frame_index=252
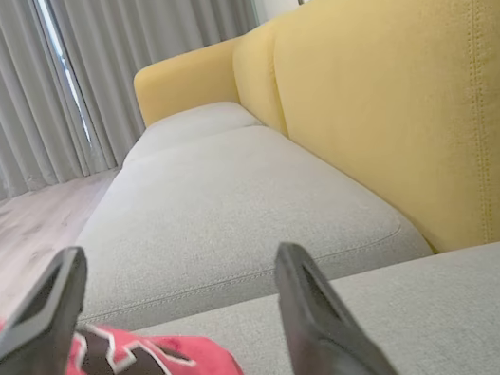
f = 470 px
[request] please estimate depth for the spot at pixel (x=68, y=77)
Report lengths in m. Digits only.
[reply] 3.47
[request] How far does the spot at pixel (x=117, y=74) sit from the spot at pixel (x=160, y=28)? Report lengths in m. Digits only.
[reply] 0.45
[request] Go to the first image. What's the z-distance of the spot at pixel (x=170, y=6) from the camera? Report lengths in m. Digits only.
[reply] 3.45
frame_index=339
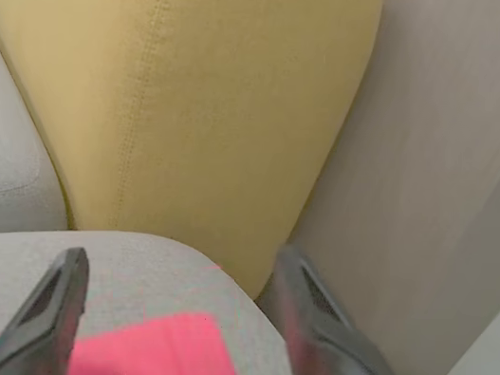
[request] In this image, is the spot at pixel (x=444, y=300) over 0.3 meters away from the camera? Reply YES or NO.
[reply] YES
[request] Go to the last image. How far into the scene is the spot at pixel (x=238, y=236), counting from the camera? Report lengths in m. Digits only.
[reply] 0.61
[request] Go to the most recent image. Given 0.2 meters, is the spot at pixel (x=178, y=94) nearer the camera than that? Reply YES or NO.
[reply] NO
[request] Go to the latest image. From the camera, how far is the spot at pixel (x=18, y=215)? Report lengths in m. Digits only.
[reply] 0.48
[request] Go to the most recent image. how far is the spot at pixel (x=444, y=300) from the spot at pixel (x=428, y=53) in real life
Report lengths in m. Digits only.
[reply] 0.28
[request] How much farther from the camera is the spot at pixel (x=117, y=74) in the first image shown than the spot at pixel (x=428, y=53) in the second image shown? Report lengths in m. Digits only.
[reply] 2.95
